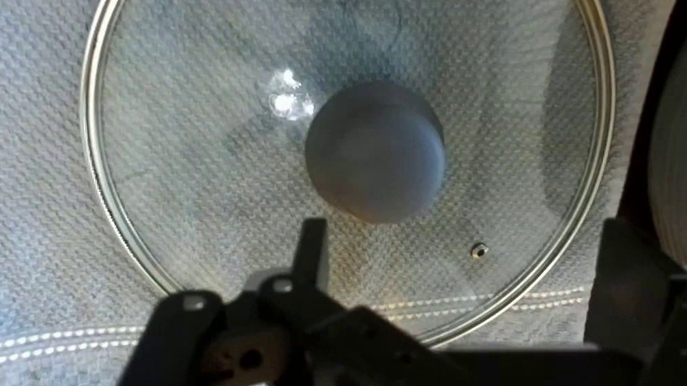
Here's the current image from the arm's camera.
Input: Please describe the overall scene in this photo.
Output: A round glass lid with a metal rim and a knob in the middle lies on a textured, light grey fabric with stitched lines. Dark parts of a gripper appear along the bottom and right of the view. Light is reflected on the glass beside the knob.
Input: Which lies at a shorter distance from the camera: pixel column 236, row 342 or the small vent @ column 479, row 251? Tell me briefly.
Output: The nearer one is pixel column 236, row 342.
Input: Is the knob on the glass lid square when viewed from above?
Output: No, the knob on the lid is round.
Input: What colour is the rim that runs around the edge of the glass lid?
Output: Silver
